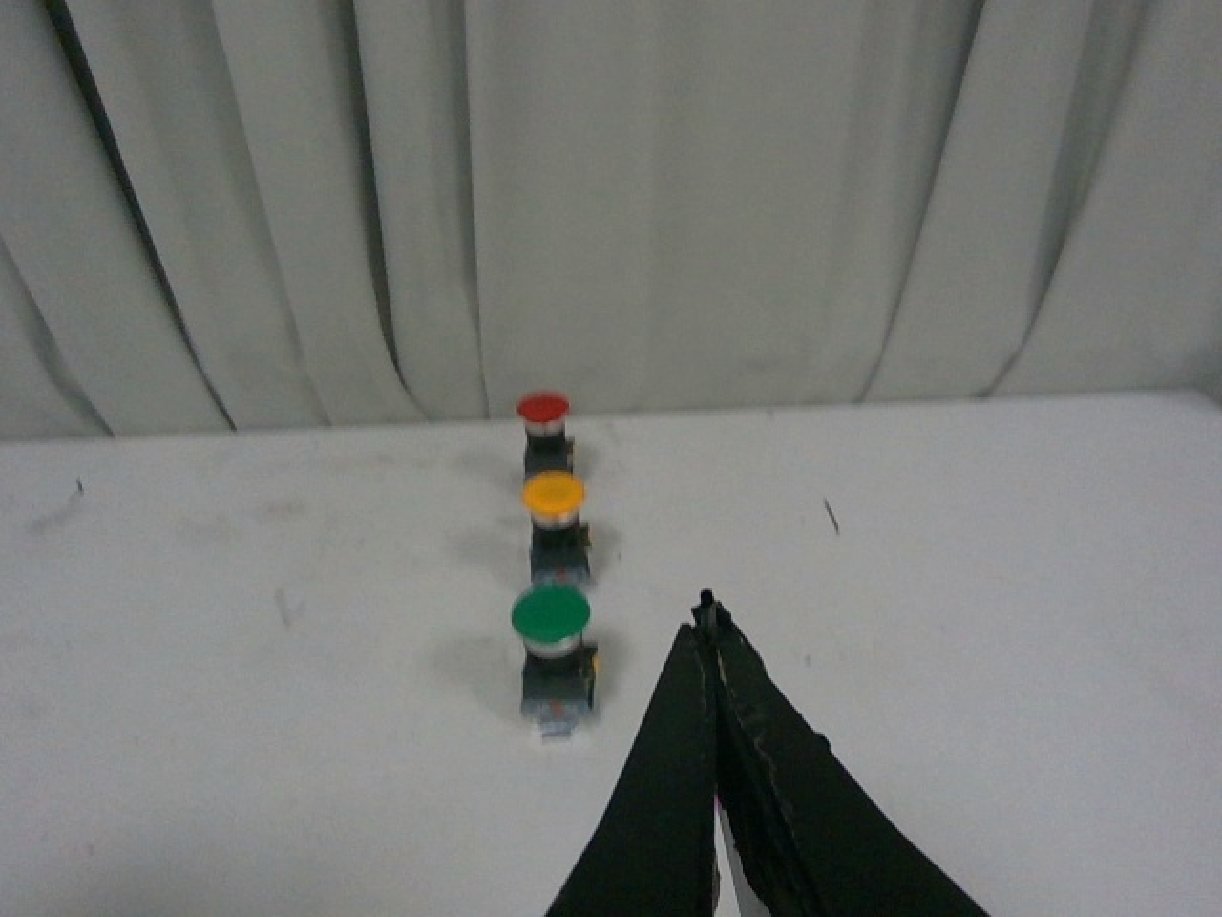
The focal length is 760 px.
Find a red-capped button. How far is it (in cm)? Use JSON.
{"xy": [541, 405], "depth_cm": 54.9}
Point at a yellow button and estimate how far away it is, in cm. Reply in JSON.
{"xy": [554, 491], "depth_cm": 45.4}
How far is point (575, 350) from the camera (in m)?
0.64
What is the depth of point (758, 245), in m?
0.58
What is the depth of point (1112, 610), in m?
0.46
